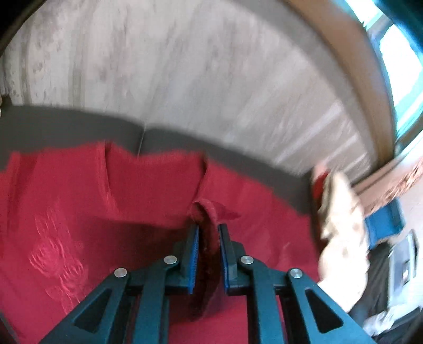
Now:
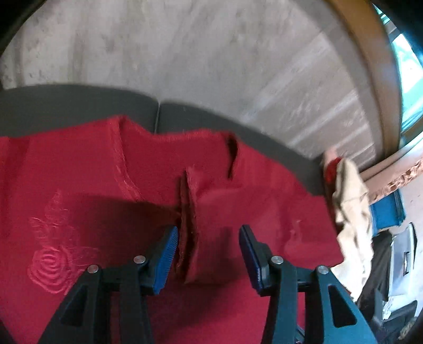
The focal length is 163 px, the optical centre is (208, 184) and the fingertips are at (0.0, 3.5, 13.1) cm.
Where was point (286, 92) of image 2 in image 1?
[265, 111]
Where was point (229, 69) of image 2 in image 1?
[207, 93]
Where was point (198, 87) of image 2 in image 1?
[180, 112]
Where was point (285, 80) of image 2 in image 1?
[263, 99]
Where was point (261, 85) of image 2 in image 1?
[239, 106]
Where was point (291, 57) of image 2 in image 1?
[266, 75]
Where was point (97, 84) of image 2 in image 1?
[93, 109]
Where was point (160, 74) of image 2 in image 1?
[146, 101]
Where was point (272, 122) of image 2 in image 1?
[255, 141]
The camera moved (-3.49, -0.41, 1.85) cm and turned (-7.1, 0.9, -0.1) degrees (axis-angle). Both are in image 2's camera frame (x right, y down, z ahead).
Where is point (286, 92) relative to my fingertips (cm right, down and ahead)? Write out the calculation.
Match in image 1: (265, 111)
Lens distortion: too large to triangulate
Estimated depth ≈ 22.1 cm
Right of the camera ≈ 13.2 cm
Down from the camera ≈ -15.6 cm
From the fingertips = (right, down, depth) - fingertips = (13.2, -15.6, 22.1) - (0.0, 3.5, 13.1) = (13.2, -19.1, 9.0) cm
Between the fingers? no
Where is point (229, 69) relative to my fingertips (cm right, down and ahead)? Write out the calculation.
Match in image 1: (207, 93)
Lens distortion: too large to triangulate
Estimated depth ≈ 18.8 cm
Right of the camera ≈ 3.0 cm
Down from the camera ≈ -16.4 cm
From the fingertips = (right, down, depth) - fingertips = (3.0, -16.4, 18.8) - (0.0, 3.5, 13.1) = (3.0, -19.9, 5.7) cm
Between the fingers? no
